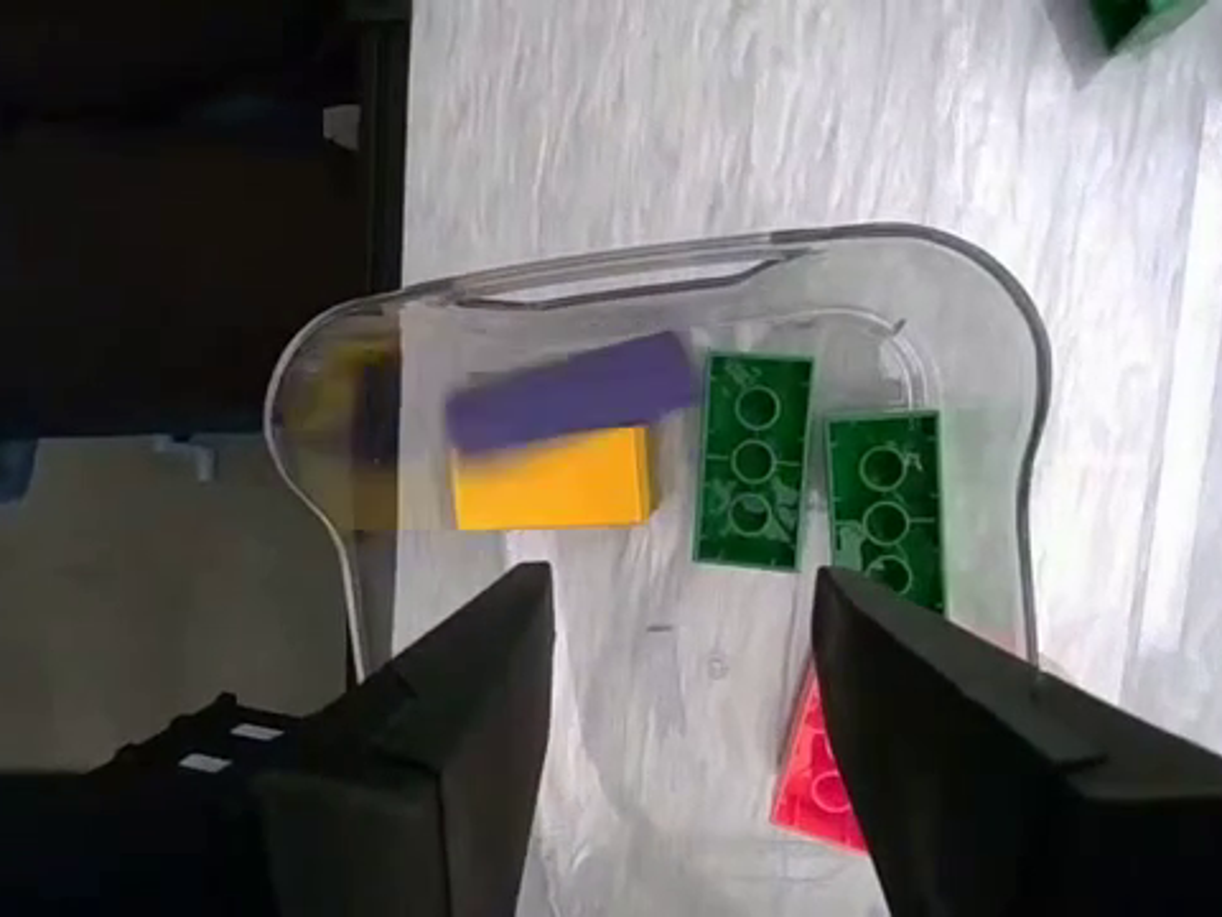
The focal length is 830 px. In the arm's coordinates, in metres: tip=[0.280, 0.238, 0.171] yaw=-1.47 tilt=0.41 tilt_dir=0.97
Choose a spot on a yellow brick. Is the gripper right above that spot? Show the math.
Yellow brick: at (553, 477)
Spot straight below the gripper: (801, 472)
Error right in the image ≈ -0.073 m
Error up in the image ≈ -0.002 m
Image right, in the arm's axes = (cos(yaw), sin(yaw)) = (cos(-1.47), sin(-1.47)) = (0.101, -0.995)
Image up, in the arm's axes = (-sin(yaw), cos(yaw)) = (0.995, 0.101)
Move = error right · image right + error up · image up = -0.073 · (0.101, -0.995) + (-0.002) · (0.995, 0.101) = (-0.009, 0.072) m
New position = tip + move = (0.280, 0.238) + (-0.009, 0.072) = (0.271, 0.310) m
Length of the move = √((-0.009)² + 0.072²) = 0.073 m
Lined up (within 0.02 m)? 0.073 ≥ 0.02, so no
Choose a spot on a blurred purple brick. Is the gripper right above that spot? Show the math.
Blurred purple brick: at (568, 396)
Spot straight below the gripper: (801, 472)
Error right in the image ≈ -0.065 m
Error up in the image ≈ 0.023 m
Image right, in the arm's axes = (cos(yaw), sin(yaw)) = (cos(-1.47), sin(-1.47)) = (0.101, -0.995)
Image up, in the arm's axes = (-sin(yaw), cos(yaw)) = (0.995, 0.101)
Move = error right · image right + error up · image up = -0.065 · (0.101, -0.995) + 0.023 · (0.995, 0.101) = (0.016, 0.067) m
New position = tip + move = (0.280, 0.238) + (0.016, 0.067) = (0.296, 0.305) m
Length of the move = √(0.016² + 0.067²) = 0.069 m
Lined up (within 0.02 m)? 0.069 ≥ 0.02, so no
